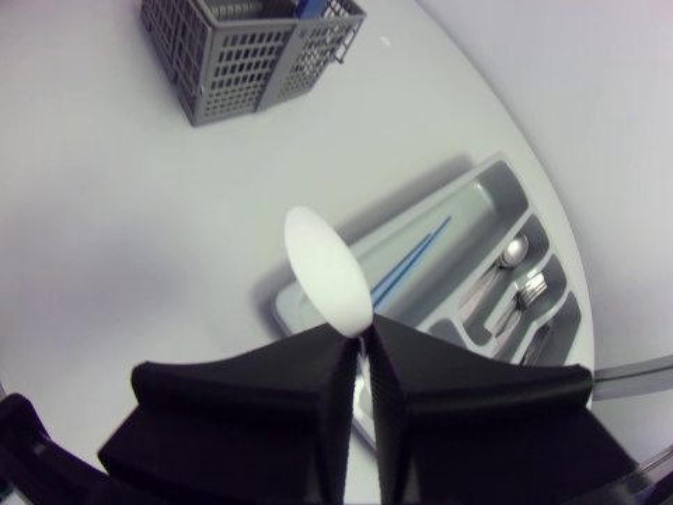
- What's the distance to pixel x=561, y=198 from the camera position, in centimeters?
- Approximately 58.6 cm.
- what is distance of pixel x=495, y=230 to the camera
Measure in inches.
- Approximately 14.2 in.
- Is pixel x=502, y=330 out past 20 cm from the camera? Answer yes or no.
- Yes
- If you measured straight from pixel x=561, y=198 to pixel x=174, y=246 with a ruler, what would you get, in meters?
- Roughly 0.738 m in a straight line.
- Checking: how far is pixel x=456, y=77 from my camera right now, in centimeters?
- That's 50.6 cm.
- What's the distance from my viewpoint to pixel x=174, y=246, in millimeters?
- About 222 mm.
